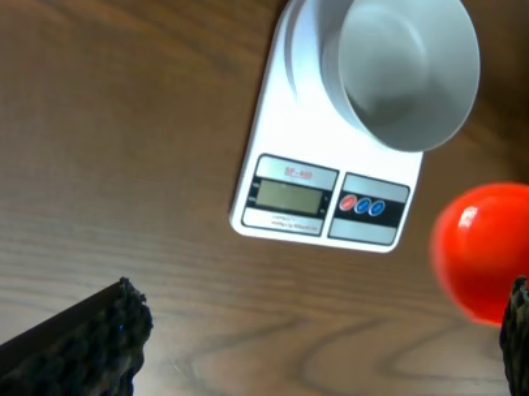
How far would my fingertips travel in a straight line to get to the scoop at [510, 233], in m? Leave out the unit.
0.125

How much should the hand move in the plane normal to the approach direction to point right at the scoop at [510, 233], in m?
right: 0.082; down: 0.040

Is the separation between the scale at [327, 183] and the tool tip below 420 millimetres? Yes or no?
yes

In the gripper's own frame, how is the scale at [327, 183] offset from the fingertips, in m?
left: 0.001; down: 0.088; forward: 0.219

